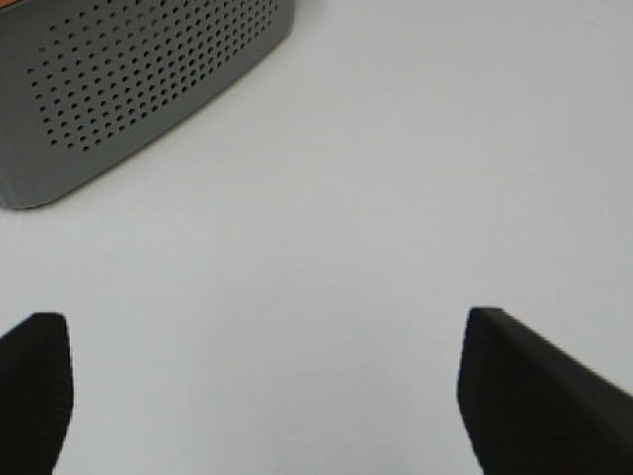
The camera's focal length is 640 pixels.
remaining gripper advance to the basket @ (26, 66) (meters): 0.281
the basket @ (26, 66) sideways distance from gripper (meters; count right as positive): -0.136
